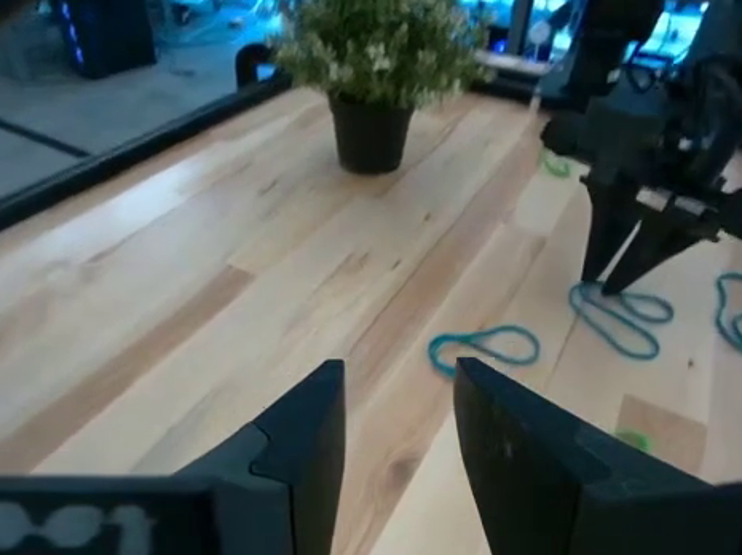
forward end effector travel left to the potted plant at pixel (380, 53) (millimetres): 335
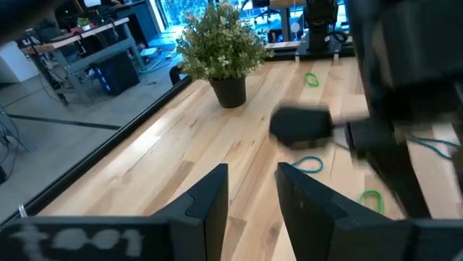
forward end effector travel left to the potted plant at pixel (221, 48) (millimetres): 378
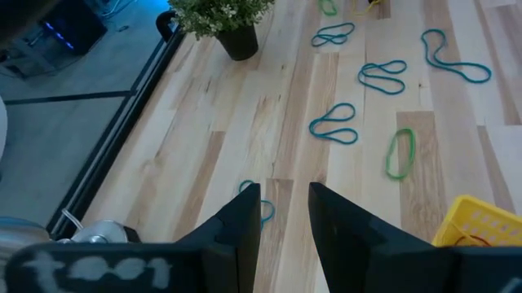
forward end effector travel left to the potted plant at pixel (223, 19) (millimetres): 370
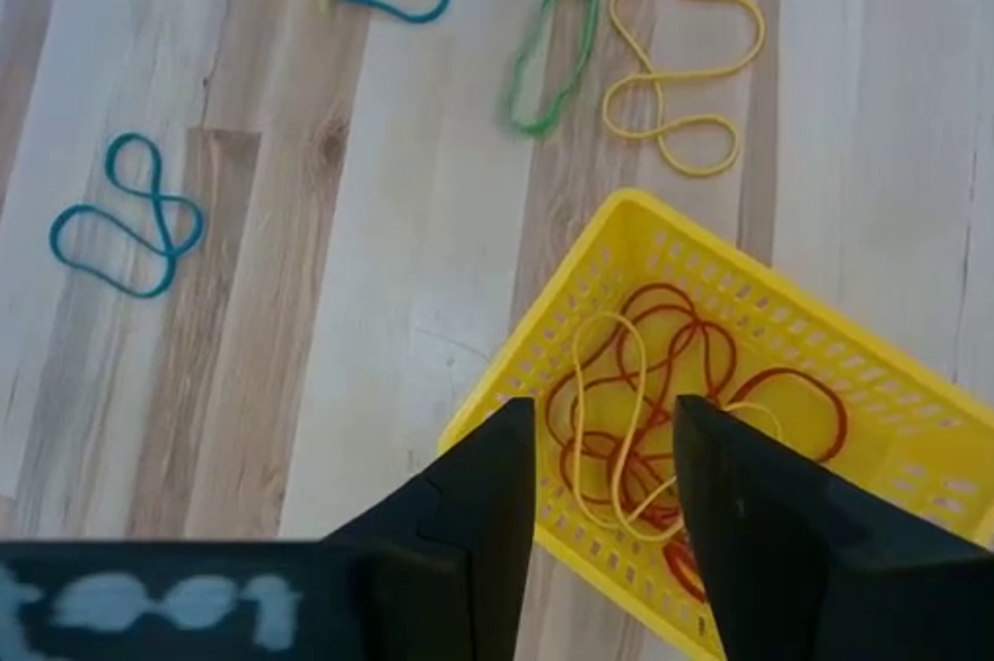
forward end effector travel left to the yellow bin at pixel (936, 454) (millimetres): 94
